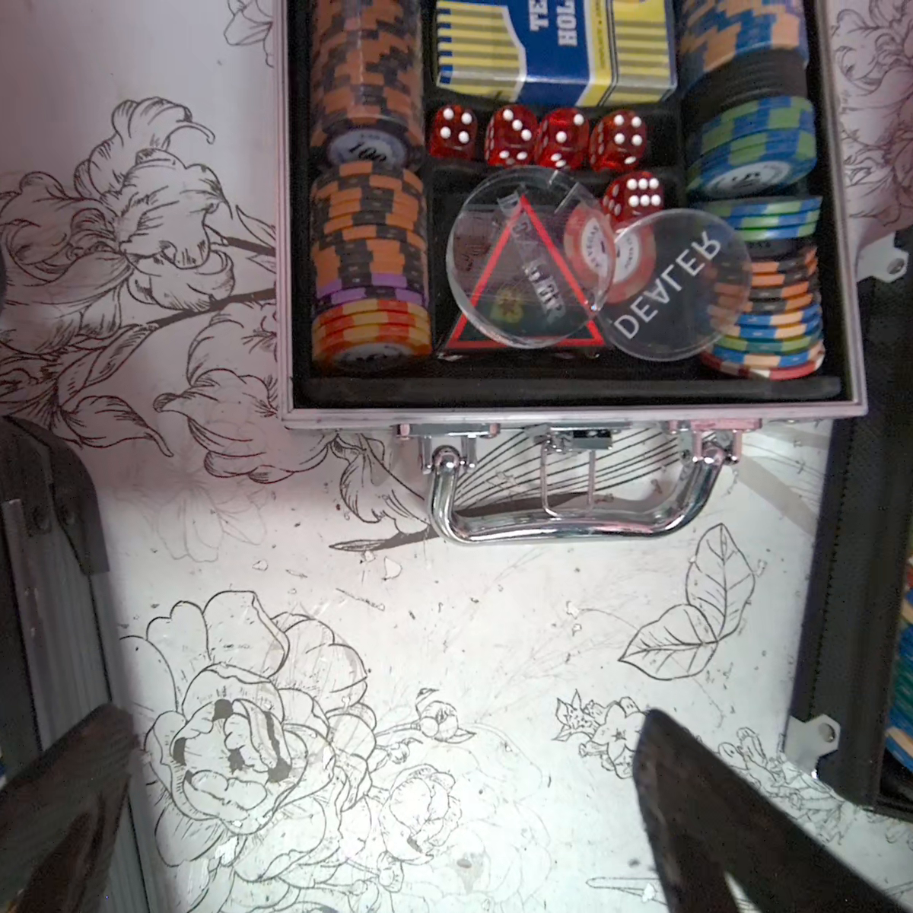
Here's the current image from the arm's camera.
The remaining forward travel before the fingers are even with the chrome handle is 95 mm.
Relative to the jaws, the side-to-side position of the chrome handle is 52 mm to the right.
